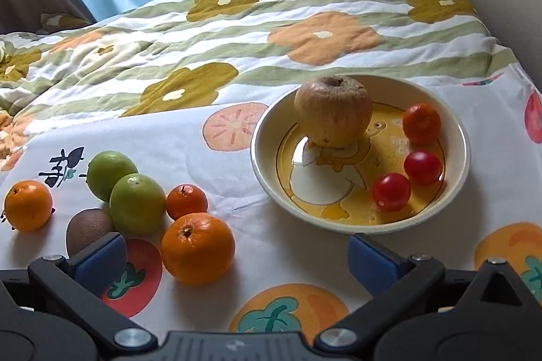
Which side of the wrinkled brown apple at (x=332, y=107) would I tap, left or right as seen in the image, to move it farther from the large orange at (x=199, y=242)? left
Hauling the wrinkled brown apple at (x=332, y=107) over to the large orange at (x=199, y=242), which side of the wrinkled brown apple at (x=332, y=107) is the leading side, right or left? left
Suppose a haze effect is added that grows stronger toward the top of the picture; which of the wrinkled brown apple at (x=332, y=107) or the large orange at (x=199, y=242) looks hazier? the wrinkled brown apple
